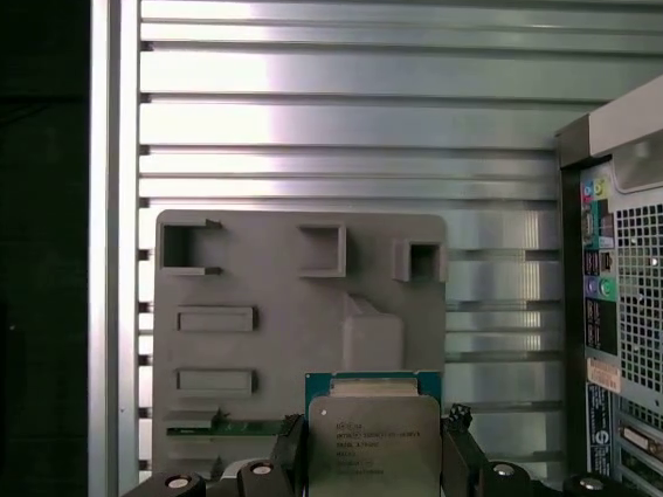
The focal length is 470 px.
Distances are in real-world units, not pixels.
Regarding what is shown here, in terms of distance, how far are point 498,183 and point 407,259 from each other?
11.1 cm

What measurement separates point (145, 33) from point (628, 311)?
39.8 cm

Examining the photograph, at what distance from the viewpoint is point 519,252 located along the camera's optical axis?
0.360m

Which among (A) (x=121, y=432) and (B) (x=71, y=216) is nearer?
(A) (x=121, y=432)

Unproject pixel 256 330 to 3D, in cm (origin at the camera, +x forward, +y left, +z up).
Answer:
(34.8, 5.6, -6.1)

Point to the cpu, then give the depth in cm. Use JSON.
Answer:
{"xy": [372, 468], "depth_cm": 14.7}

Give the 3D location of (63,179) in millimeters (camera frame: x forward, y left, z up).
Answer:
(1191, 680, 176)

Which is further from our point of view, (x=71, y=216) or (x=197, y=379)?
(x=71, y=216)

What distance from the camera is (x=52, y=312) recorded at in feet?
3.886

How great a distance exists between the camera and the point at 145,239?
355 millimetres

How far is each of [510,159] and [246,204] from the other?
209 mm

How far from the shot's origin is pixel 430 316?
35.1 centimetres

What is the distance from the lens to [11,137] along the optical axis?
1192 millimetres

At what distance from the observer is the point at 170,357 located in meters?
0.347

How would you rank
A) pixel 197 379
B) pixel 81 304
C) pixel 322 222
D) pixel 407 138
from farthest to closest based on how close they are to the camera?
pixel 81 304
pixel 407 138
pixel 197 379
pixel 322 222

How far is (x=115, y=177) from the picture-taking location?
14.07 inches

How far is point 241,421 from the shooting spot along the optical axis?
0.345 metres

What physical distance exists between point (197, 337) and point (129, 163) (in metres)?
0.142
